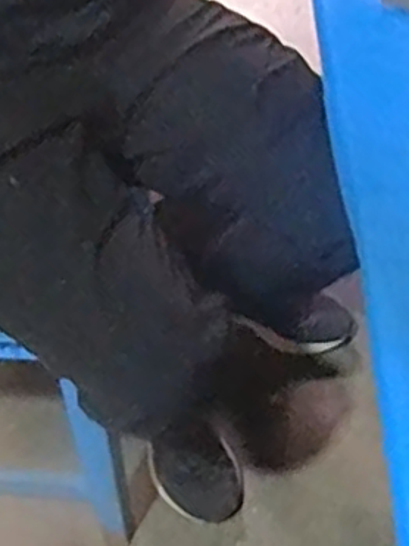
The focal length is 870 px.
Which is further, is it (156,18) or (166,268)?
(156,18)

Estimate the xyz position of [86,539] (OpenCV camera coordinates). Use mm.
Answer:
(-154, 347, 1121)

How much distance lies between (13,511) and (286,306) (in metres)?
0.451

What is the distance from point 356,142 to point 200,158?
0.277m

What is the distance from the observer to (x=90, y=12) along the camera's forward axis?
0.846 metres

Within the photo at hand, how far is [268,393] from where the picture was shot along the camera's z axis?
123.8cm

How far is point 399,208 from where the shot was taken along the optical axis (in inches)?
24.14

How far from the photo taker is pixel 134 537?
1.121 meters

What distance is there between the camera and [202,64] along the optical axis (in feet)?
2.971

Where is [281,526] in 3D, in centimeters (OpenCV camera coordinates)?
(10.2, 33.5, 113.1)

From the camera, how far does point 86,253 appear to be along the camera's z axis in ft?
2.448

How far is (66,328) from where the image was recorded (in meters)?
0.753

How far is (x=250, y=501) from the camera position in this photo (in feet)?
3.779

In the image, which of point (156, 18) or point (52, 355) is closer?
point (52, 355)

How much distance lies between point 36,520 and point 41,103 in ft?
1.880

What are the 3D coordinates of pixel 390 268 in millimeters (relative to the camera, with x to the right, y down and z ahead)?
(123, -3, 575)

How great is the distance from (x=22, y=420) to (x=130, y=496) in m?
0.229

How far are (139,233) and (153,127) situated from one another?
16.4 centimetres

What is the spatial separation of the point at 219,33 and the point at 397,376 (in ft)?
1.709

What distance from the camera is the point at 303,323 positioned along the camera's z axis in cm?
127.9
